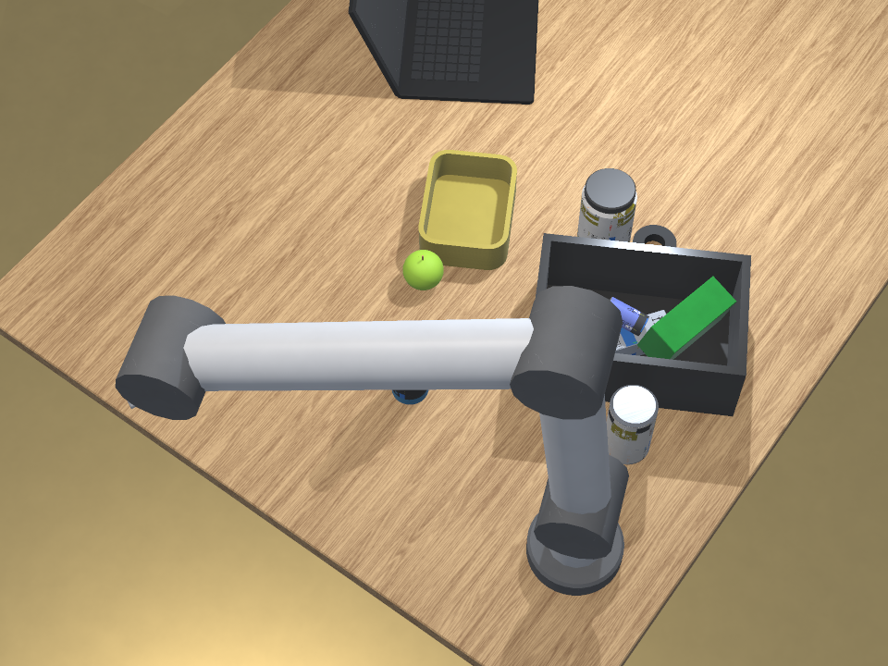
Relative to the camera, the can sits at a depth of 7 feet.
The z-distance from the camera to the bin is 8 feet.
